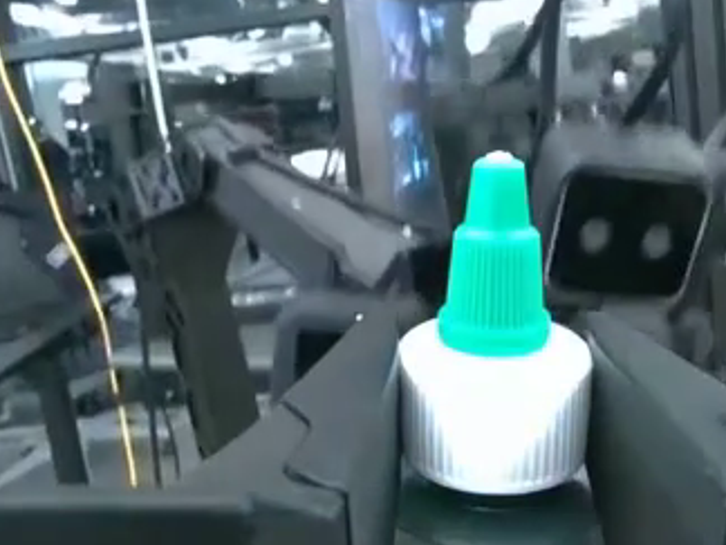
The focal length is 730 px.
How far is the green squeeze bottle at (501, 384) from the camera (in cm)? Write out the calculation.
Actual size ≈ 2.3 cm
Endpoints: (402, 384), (588, 384)
Size in the image = 588 - 402 = 186 px
Distance = focal length · actual size / size in the image = 730 · 2.3 / 186 = 9.0 cm
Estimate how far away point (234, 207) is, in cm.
42.1
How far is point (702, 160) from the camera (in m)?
0.210
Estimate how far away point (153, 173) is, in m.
0.466
